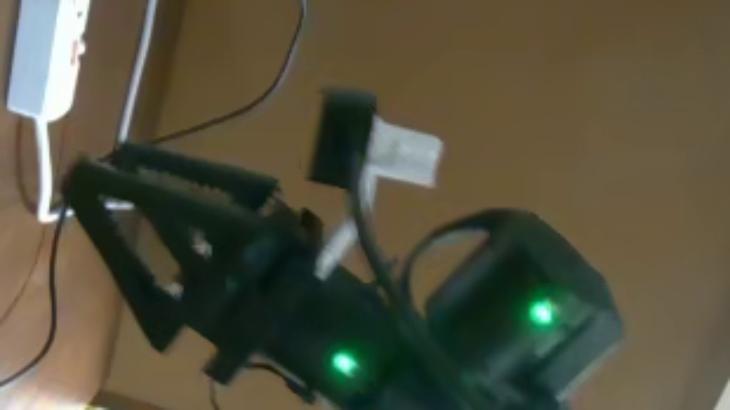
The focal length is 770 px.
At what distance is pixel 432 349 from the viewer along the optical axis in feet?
1.081

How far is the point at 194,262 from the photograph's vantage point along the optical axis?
0.306 metres

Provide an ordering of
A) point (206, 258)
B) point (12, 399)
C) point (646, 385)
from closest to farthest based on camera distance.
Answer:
point (206, 258) < point (12, 399) < point (646, 385)

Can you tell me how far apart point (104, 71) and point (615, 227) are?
606mm

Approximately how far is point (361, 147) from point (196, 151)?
634 mm

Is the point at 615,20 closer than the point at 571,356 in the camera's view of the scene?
No

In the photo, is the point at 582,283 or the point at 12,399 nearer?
the point at 582,283

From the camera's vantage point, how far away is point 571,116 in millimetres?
904

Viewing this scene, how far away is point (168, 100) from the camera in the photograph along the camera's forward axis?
0.911 metres

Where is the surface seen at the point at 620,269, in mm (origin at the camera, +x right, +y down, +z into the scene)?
(319, 81, 946)

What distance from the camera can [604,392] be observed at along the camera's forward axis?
38.88 inches

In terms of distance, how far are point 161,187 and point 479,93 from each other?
64.4cm

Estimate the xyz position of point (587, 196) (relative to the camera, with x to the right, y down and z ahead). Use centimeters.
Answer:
(26.9, -0.9, 92.5)

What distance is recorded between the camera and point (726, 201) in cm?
92.4

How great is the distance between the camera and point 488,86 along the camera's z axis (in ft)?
2.945

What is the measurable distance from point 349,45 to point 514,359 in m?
0.620

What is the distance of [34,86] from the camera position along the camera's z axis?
19.88 inches

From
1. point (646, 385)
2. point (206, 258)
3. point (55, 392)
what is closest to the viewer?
point (206, 258)

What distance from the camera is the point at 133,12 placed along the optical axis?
2.324ft

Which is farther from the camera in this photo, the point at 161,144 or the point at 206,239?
the point at 161,144

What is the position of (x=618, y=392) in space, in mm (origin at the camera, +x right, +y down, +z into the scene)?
(337, 248, 989)

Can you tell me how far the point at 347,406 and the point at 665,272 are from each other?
722 mm

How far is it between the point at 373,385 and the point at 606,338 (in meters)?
0.104
